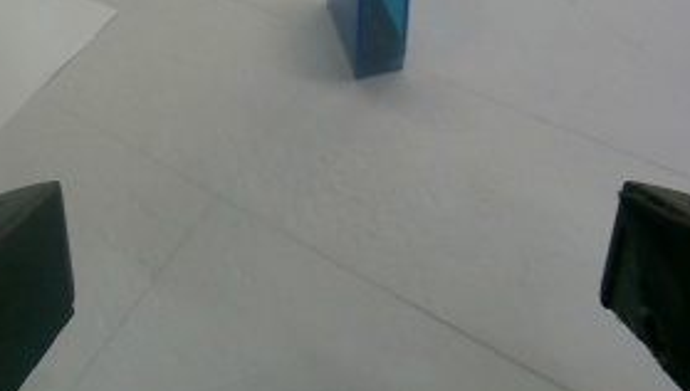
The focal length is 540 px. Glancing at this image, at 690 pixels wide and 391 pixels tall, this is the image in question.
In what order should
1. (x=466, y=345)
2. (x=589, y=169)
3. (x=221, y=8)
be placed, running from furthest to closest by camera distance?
(x=221, y=8) → (x=589, y=169) → (x=466, y=345)

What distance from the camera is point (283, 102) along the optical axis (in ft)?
0.730

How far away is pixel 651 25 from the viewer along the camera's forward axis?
0.240 m

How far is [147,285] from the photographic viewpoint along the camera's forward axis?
7.31 inches

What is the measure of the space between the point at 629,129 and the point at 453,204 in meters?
0.076

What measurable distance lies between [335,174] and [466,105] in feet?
0.202

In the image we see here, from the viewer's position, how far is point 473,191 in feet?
0.666

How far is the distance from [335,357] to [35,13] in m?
0.222

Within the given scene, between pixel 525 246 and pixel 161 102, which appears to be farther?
pixel 161 102

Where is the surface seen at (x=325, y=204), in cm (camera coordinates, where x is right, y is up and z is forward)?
(-0.8, -0.3, 20.0)

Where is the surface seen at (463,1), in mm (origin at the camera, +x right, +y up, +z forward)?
(54, 89, 249)

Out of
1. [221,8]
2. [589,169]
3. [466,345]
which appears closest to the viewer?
[466,345]

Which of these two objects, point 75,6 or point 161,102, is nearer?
point 161,102

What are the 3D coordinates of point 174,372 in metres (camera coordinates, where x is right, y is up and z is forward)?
(-0.056, -0.057, 0.172)

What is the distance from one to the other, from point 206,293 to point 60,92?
12.0 cm

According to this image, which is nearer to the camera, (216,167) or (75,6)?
(216,167)

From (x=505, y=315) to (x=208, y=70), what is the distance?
0.154 metres

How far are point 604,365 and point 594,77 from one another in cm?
11.4

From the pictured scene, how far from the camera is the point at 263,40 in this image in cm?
23.9

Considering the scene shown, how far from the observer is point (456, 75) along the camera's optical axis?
0.228 metres

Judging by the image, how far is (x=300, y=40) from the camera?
239 millimetres

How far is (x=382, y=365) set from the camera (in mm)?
174

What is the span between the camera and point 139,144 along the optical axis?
0.213 m
